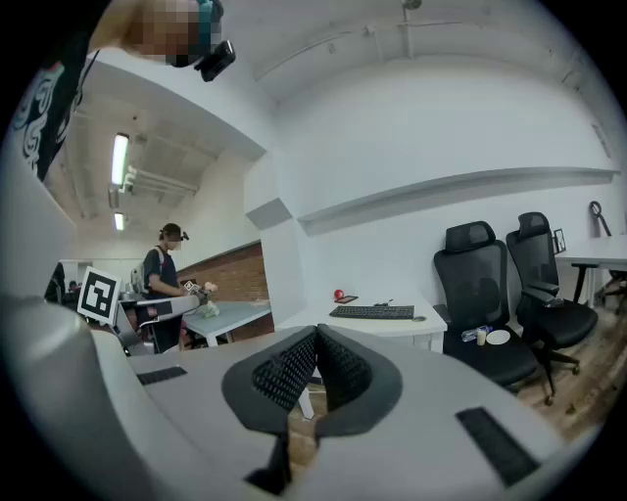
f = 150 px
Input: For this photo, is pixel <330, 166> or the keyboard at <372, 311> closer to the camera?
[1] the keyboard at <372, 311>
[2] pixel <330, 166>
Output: 1
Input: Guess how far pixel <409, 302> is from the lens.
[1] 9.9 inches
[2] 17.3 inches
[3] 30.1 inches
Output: 3
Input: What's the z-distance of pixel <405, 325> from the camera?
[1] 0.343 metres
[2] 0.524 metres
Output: 2
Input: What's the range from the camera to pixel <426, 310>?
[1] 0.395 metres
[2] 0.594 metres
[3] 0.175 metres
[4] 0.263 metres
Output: 2
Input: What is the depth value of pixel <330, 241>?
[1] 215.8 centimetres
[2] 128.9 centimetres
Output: 2
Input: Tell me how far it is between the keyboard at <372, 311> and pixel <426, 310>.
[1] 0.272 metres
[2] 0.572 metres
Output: 1
